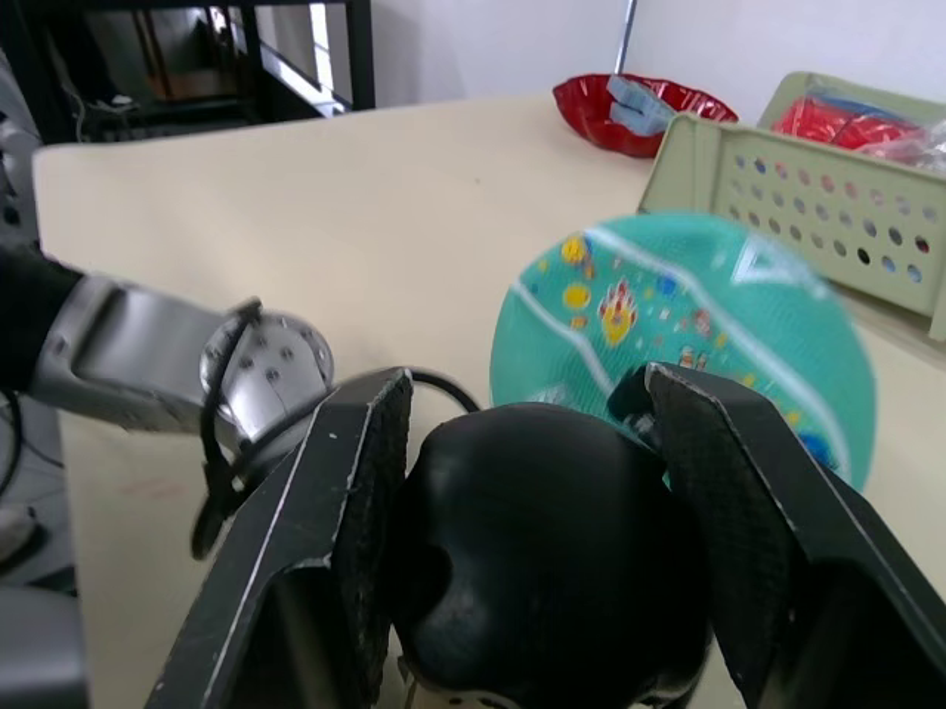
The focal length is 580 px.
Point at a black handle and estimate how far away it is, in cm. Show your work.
Location: (531, 545)
Edge pixels: (389, 556), (702, 556)
Span in the image = 702 - 389 = 313 px
True span: about 4.1 cm
Distance from the camera = focal length * true span / span in the image = 580 * 4.1 / 313 = 7.6 cm
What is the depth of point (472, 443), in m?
0.08
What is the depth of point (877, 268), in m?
0.45
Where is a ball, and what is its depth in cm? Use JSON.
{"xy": [696, 327], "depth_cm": 24.0}
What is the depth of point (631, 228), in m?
0.27
